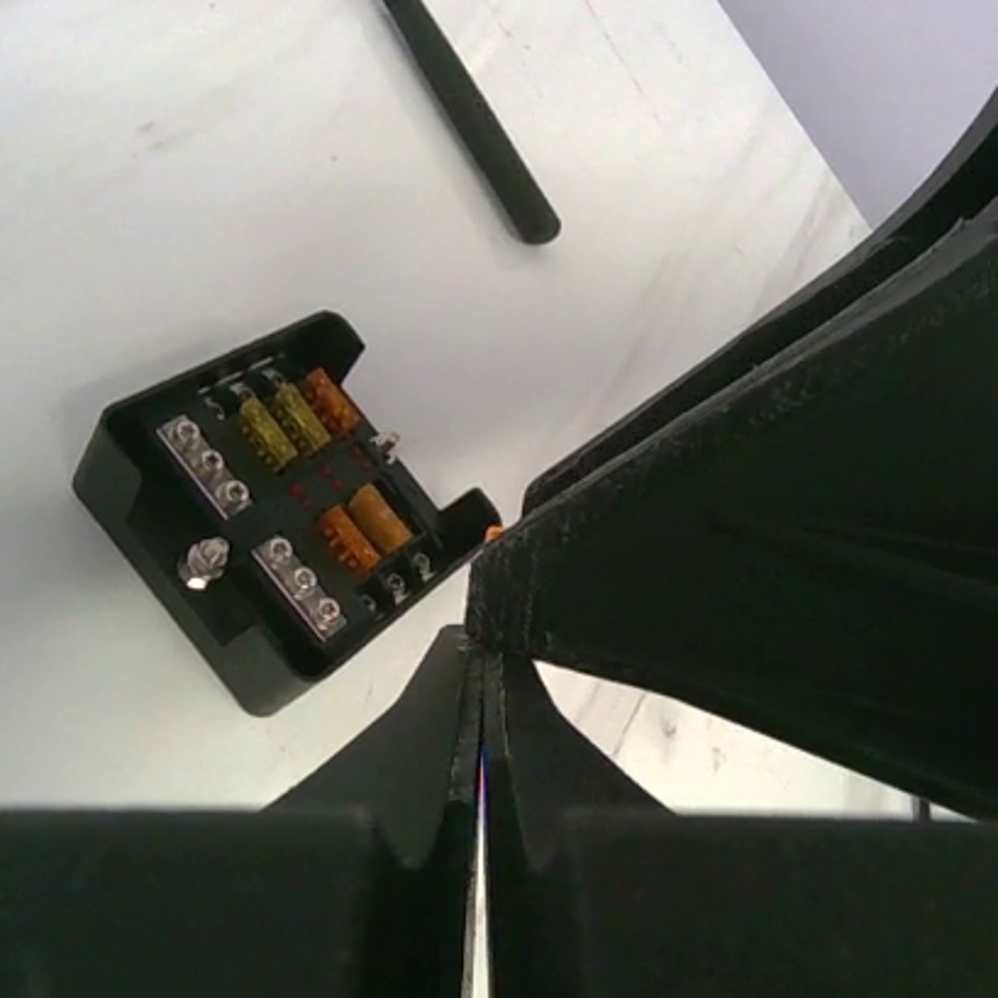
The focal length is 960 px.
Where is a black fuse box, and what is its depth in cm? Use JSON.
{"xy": [247, 489], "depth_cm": 25.3}
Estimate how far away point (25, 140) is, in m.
0.292
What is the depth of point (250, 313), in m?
0.312
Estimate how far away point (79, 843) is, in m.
0.034
